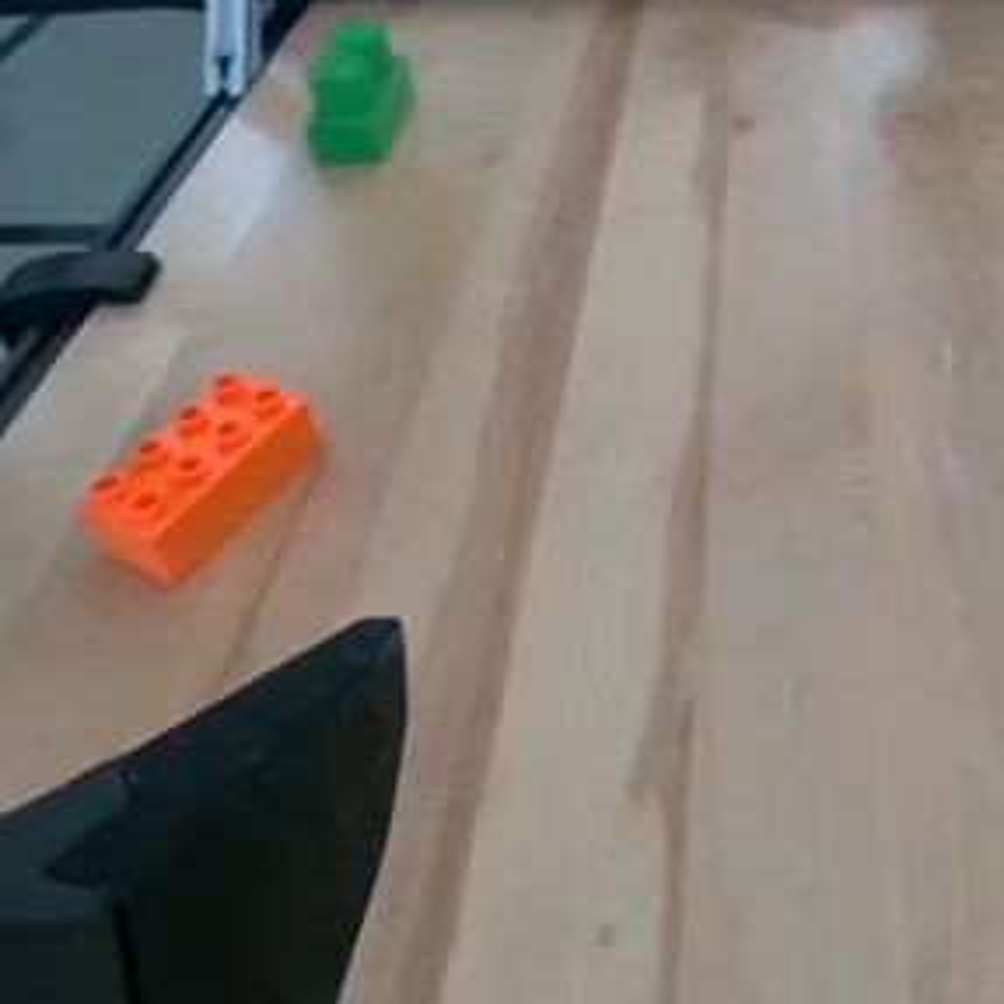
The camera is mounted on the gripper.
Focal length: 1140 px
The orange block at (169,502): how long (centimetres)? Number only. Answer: 6.4
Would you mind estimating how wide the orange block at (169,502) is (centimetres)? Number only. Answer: 3.6
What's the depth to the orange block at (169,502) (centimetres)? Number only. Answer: 30.4
